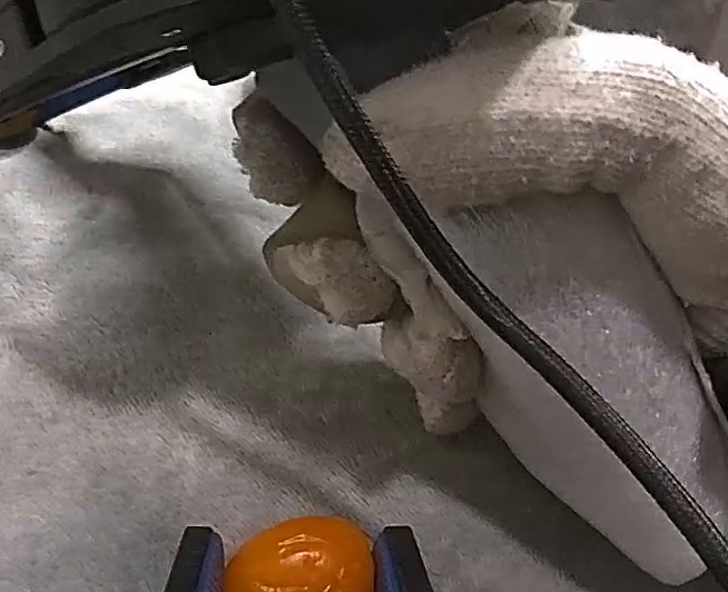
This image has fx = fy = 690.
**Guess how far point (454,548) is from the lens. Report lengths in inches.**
Around 5.8 inches

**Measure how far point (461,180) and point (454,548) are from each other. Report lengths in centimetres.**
Around 8.3 centimetres

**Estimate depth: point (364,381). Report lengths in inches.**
Around 7.0 inches

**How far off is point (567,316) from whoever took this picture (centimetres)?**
Around 12.0 centimetres

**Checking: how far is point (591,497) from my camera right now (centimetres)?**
Around 13.6 centimetres

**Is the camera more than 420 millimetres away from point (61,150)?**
No

